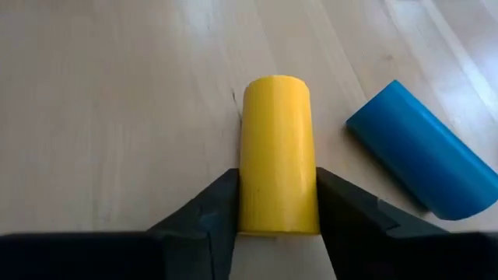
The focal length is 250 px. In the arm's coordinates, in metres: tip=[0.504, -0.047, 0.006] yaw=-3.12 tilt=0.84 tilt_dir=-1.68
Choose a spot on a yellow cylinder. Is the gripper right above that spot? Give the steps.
Yellow cylinder: at (277, 148)
Going straight down, the gripper lands at: (272, 180)
Offset right in the image ≈ -0.003 m
Offset up in the image ≈ 0.005 m
Image right, in the arm's axes = (cos(yaw), sin(yaw)) = (cos(-3.12), sin(-3.12)) = (-1.000, -0.022)
Image up, in the arm's axes = (-sin(yaw), cos(yaw)) = (0.022, -1.000)
Move = offset right × image right + offset up × image up = -0.003 × (-1.000, -0.022) + 0.005 × (0.022, -1.000) = (0.003, -0.005) m
New position = tip + move = (0.504, -0.047) + (0.003, -0.005) = (0.507, -0.052) m
Length of the move = √(0.003² + (-0.005)²) = 0.006 m
Lined up (within 0.02 m)? 0.006 < 0.02, so yes
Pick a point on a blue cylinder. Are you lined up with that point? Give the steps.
Blue cylinder: at (417, 152)
Going straight down, the gripper lands at: (272, 180)
Offset right in the image ≈ 0.056 m
Offset up in the image ≈ 0.008 m
Image right, in the arm's axes = (cos(yaw), sin(yaw)) = (cos(-3.12), sin(-3.12)) = (-1.000, -0.022)
Image up, in the arm's axes = (-sin(yaw), cos(yaw)) = (0.022, -1.000)
Move = offset right × image right + offset up × image up = 0.056 × (-1.000, -0.022) + 0.008 × (0.022, -1.000) = (-0.056, -0.009) m
New position = tip + move = (0.504, -0.047) + (-0.056, -0.009) = (0.448, -0.056) m
Length of the move = √((-0.056)² + (-0.009)²) = 0.057 m
Lined up (within 0.02 m)? 0.057 ≥ 0.02, so no
